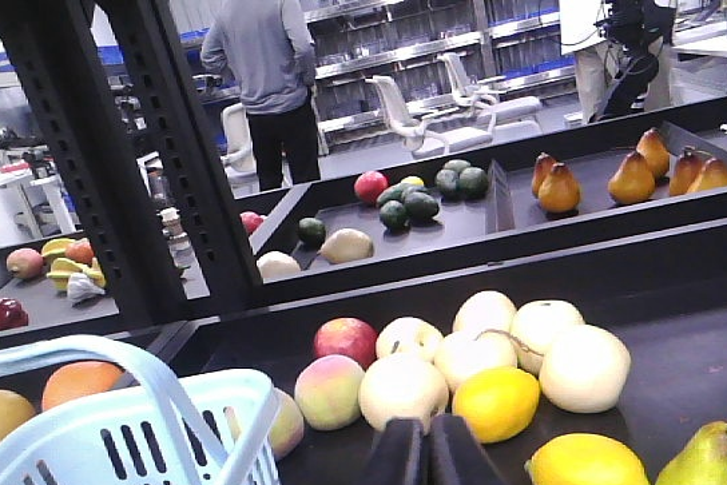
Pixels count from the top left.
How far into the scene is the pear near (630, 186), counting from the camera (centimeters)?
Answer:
113.5
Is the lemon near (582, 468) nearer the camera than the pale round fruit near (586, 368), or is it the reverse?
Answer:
lemon
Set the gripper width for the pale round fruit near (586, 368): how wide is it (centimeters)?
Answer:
7.2
